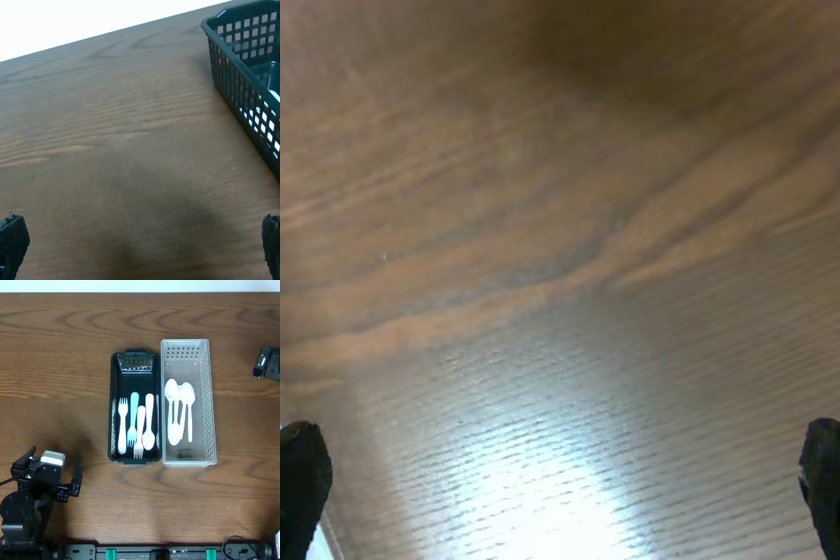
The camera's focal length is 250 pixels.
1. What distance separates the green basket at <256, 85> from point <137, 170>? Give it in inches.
5.8
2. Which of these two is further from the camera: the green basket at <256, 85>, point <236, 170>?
point <236, 170>
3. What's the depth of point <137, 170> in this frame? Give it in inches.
11.2
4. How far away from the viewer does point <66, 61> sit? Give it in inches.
19.9
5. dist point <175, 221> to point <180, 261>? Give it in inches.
1.4
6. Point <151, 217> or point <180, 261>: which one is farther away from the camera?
point <151, 217>
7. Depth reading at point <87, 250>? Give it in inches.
9.1
